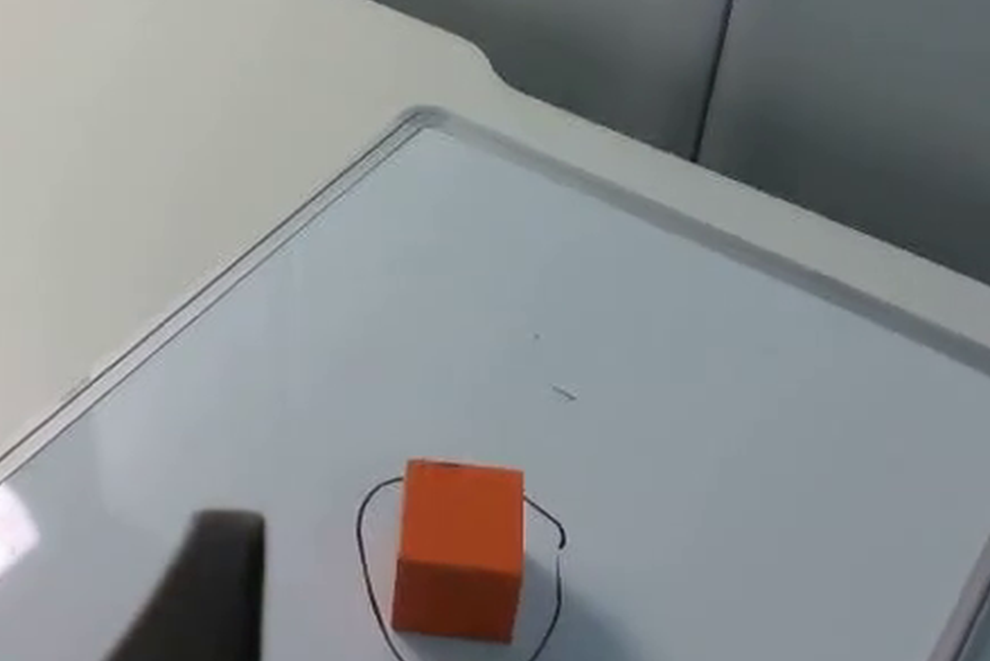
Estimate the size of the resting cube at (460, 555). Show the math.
Real size ~ 6.8 cm
Edge pixels: (452, 635), (470, 466)
Apparent size = sqrt((470 - 452)**2 + (635 - 466)**2) = 170 px
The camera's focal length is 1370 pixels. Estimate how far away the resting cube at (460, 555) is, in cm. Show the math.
Depth = focal length * real size / apparent size = 1370 * 6.8 / 170 = 54.8 cm
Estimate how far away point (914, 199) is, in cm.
79.3
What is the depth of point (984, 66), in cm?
72.3
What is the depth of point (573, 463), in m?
0.630
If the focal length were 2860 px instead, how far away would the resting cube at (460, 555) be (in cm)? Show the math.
Depth = focal length * real size / apparent size = 2860 * 6.8 / 170 = 114.4 cm
